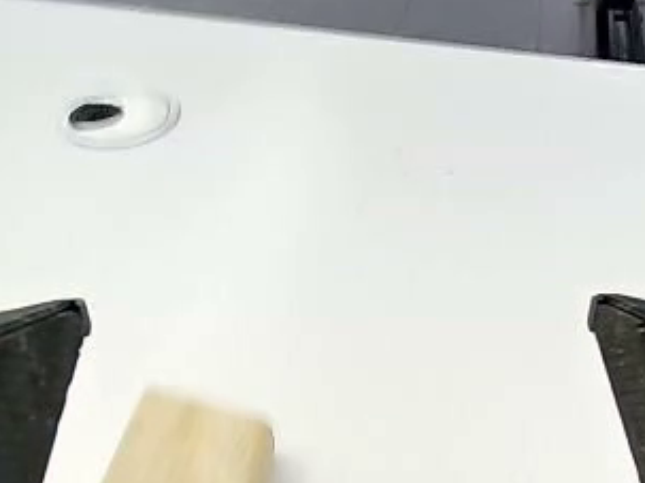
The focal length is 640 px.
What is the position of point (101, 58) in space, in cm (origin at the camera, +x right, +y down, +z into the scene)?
(-12.7, -10.5, 37.9)

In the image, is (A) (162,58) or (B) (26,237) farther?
(A) (162,58)

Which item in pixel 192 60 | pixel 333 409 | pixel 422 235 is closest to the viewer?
pixel 333 409

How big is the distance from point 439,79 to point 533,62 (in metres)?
0.057

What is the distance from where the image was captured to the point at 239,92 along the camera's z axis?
34.6 centimetres

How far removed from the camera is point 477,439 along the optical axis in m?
0.185

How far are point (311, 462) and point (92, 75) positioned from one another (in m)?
0.270

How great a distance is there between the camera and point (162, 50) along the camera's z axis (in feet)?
1.270

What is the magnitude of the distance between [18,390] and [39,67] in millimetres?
339

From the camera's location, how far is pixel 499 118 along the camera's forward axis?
324mm

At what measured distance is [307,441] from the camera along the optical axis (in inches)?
7.27

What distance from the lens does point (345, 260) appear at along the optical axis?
246 mm

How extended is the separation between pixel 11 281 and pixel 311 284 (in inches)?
4.40

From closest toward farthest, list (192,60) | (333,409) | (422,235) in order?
(333,409) → (422,235) → (192,60)

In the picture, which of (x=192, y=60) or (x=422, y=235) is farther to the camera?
(x=192, y=60)

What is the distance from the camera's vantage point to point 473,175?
0.287 metres

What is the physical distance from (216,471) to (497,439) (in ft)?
0.269

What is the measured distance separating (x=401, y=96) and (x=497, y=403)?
7.61 inches

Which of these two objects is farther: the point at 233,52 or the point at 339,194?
the point at 233,52

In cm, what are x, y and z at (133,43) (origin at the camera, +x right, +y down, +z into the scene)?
(-11.3, -11.7, 39.3)

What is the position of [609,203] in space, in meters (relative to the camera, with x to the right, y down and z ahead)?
(0.119, -0.016, 0.270)

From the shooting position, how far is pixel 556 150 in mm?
301

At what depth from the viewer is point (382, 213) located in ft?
0.876
